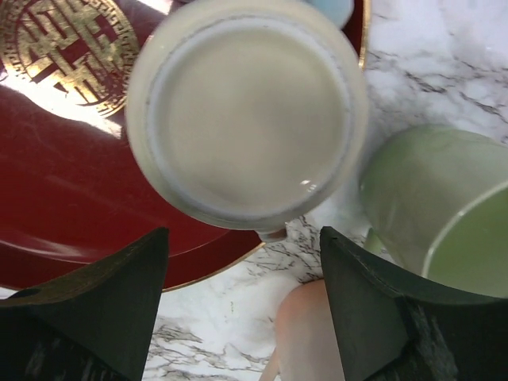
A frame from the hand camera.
**Depth reading at the red plate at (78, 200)?**
20.0 centimeters

**Quick check: the cream mug at (246, 111) or the green mug at (434, 184), which is closer to the claw?**
the cream mug

**Does the red plate lie on the left-hand or right-hand side of the gripper?**
left

